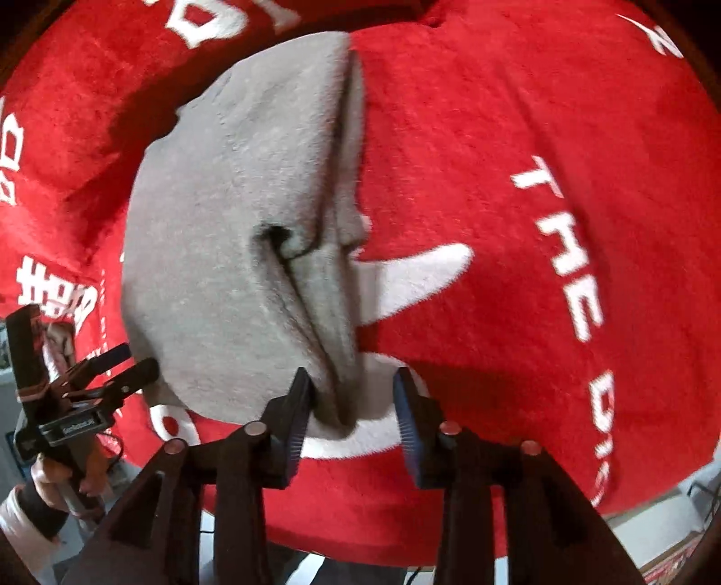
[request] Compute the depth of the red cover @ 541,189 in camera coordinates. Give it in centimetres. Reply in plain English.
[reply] Estimated at 11.2 cm.
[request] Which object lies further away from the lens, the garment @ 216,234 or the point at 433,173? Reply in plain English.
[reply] The garment @ 216,234 is deeper.
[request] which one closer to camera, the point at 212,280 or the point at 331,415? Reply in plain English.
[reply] Should be the point at 331,415.
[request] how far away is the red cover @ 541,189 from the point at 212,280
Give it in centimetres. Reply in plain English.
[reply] About 19.3 cm, straight-line.
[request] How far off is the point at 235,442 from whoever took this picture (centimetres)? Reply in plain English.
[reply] It's about 7.1 cm away.
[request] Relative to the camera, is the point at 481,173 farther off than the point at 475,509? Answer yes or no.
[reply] Yes.
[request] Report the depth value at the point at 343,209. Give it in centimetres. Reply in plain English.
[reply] Around 13.4 cm.
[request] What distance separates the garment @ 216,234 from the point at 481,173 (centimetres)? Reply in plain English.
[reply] My estimate is 15.5 cm.
